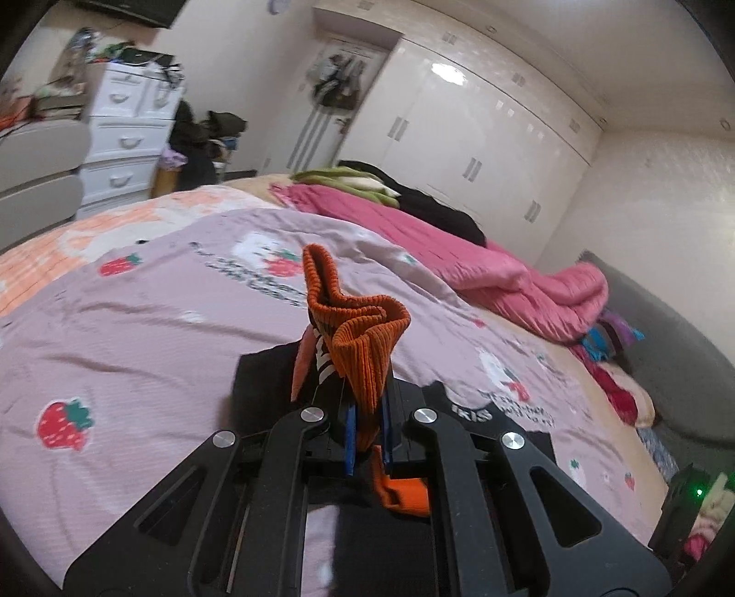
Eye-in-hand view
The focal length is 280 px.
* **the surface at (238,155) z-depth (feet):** 8.2
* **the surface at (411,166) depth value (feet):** 8.1
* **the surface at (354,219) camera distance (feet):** 2.9
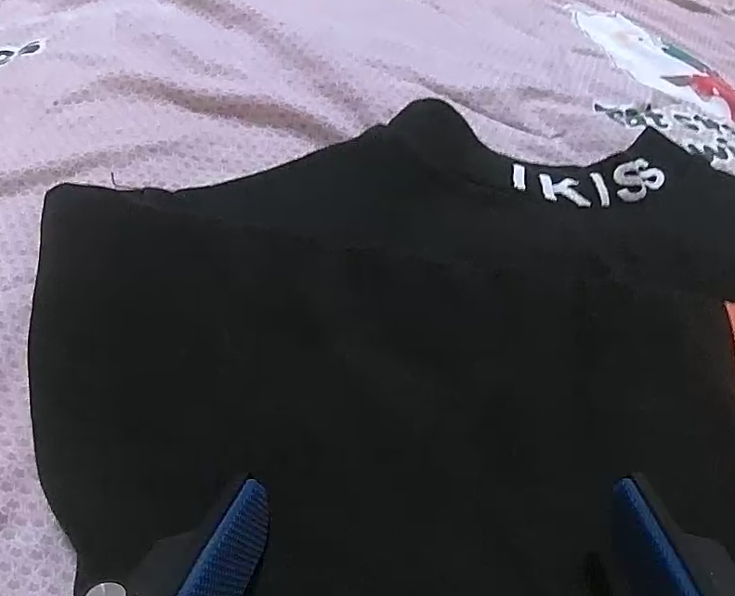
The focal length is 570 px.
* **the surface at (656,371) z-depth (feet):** 0.6
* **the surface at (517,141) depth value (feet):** 0.9
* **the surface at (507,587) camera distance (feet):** 0.4
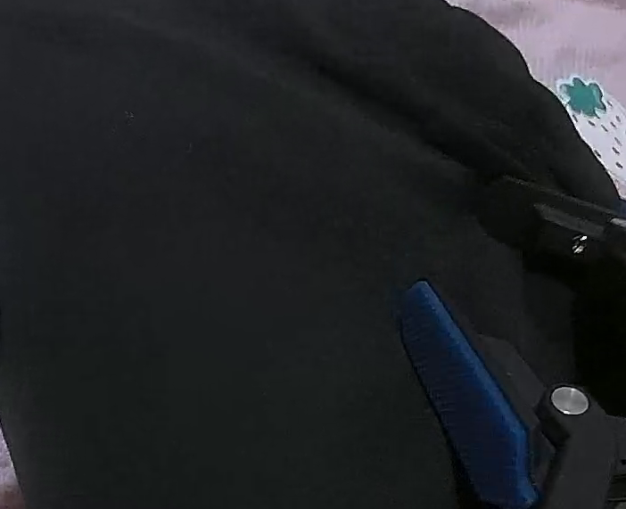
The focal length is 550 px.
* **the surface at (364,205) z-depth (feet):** 0.5
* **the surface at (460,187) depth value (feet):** 0.5
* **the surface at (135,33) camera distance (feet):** 0.5
